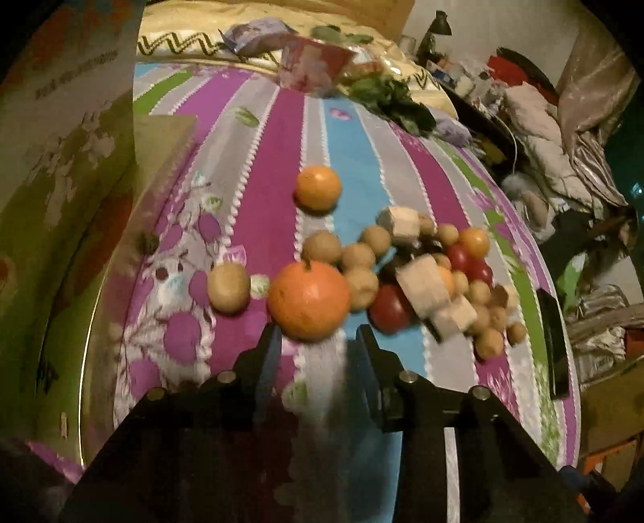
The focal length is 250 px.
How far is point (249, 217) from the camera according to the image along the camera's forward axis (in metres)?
0.164

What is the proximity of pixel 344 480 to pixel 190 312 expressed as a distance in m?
0.118

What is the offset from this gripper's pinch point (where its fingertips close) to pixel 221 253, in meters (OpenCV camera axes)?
(-0.060, -0.044, 0.011)

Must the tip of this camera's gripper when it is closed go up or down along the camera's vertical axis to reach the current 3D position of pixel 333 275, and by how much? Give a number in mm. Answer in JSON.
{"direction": "up", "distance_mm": 31}

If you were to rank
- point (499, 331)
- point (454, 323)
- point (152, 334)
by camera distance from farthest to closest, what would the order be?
point (499, 331) > point (454, 323) > point (152, 334)

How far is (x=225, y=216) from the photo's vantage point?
6.01 inches

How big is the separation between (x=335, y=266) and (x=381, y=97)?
385mm

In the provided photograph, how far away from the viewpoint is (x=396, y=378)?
0.258ft

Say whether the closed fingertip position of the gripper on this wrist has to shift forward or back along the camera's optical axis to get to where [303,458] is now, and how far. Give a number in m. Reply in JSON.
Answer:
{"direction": "back", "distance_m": 0.035}

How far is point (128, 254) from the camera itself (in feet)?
0.323

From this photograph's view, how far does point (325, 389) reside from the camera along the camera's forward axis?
0.390 ft

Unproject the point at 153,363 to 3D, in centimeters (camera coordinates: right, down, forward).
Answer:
(-7.3, 4.2, 8.5)

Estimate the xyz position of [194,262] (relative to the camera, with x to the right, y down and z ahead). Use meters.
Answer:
(-0.068, -0.003, 0.120)

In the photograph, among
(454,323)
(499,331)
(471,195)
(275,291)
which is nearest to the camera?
(275,291)

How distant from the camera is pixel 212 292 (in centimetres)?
11.4

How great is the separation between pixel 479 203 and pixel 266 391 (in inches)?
14.49

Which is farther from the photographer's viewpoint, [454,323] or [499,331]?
[499,331]

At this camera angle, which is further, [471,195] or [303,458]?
[471,195]

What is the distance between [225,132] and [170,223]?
0.130 m

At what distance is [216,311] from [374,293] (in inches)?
3.59

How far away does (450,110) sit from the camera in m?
0.514

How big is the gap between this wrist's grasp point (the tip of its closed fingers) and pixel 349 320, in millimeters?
25

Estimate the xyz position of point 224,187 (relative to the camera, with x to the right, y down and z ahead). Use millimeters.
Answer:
(-70, -58, 162)

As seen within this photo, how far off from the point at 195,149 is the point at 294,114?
154 mm

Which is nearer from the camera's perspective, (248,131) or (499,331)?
(499,331)

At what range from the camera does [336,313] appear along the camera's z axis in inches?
4.75

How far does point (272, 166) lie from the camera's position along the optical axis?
0.665 ft
